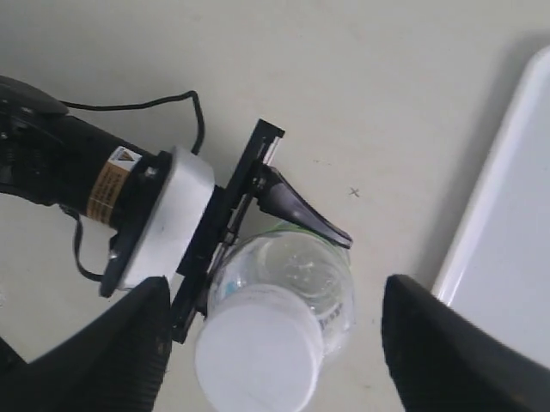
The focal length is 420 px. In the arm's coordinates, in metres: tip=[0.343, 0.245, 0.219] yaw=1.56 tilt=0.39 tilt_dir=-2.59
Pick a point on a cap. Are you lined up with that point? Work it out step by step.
Cap: at (259, 348)
Spot straight below the gripper: (287, 293)
Gap right in the image ≈ -0.007 m
Gap up in the image ≈ -0.014 m
Image right, in the arm's axes = (cos(yaw), sin(yaw)) = (cos(1.56), sin(1.56)) = (0.011, 1.000)
Image up, in the arm's axes = (-sin(yaw), cos(yaw)) = (-1.000, 0.011)
Move = gap right · image right + gap up · image up = -0.007 · (0.011, 1.000) + (-0.014) · (-1.000, 0.011) = (0.014, -0.007) m
New position = tip + move = (0.343, 0.245) + (0.014, -0.007) = (0.357, 0.238) m
Length of the move = √(0.014² + (-0.007)²) = 0.016 m
Lined up (within 0.02 m)? 0.016 < 0.02, so yes
